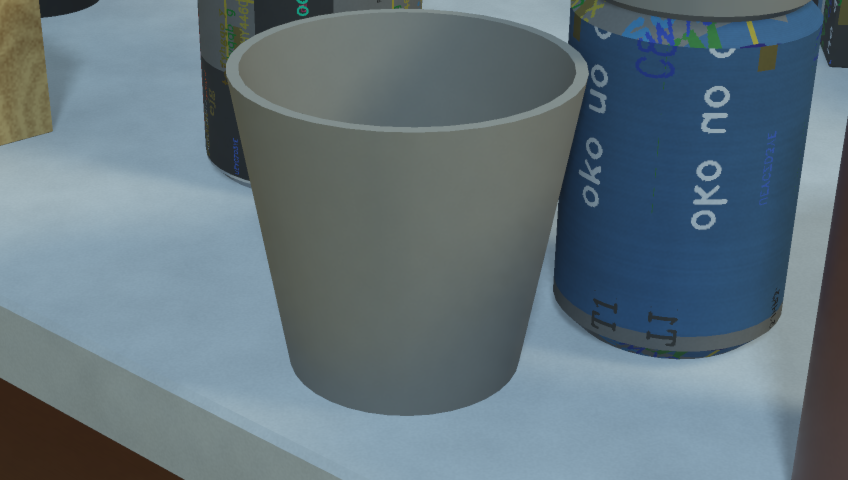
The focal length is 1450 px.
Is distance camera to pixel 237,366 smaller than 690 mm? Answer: yes
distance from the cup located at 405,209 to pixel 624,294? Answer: about 80 mm
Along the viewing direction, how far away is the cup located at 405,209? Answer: about 325 mm
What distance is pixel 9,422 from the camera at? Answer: about 1473 mm
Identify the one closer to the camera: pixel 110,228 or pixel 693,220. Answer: pixel 693,220
